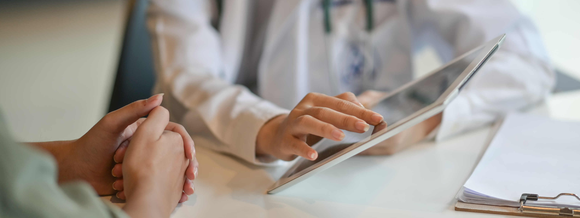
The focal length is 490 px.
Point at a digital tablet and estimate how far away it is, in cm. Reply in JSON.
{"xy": [396, 113], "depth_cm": 47.6}
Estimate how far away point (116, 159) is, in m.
0.43
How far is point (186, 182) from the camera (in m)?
0.46
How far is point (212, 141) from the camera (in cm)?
61.9
